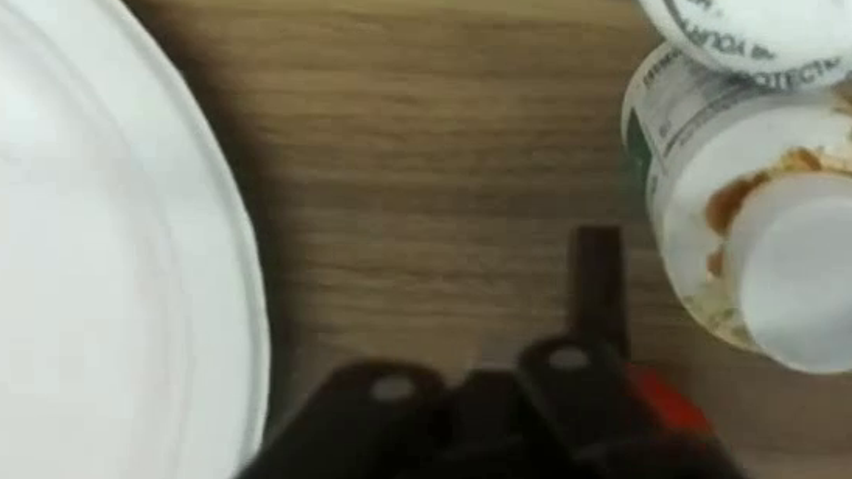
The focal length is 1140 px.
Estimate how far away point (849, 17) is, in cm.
16.0
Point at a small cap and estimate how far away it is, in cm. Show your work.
Location: (821, 272)
Edge pixels: (823, 174), (823, 374)
Span in the image = 374 - 174 = 200 px
Real span ≈ 2.8 cm
Distance from the camera = focal length × real span / span in the image = 1140 × 2.8 / 200 = 16.0 cm
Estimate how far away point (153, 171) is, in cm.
22.9
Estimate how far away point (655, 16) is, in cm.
17.7
